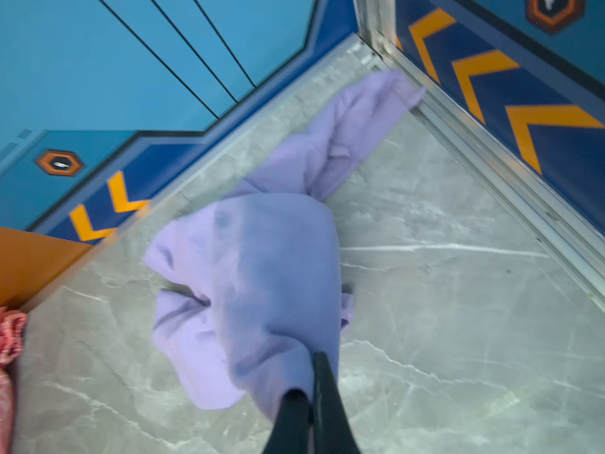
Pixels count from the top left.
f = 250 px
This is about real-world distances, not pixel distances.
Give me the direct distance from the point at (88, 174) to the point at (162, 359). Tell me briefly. Around 266 mm, point to point.
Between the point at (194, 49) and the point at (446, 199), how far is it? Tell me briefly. It's about 340 mm.
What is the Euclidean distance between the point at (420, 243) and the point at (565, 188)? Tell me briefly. approx 162 mm
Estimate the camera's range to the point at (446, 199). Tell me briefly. 262 mm, roughly.
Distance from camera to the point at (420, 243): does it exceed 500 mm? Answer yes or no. no
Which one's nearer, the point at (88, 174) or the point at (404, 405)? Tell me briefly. The closer one is the point at (404, 405).
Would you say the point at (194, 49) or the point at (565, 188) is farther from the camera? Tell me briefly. I'd go with the point at (194, 49).
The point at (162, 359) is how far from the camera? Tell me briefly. Depth: 343 mm.
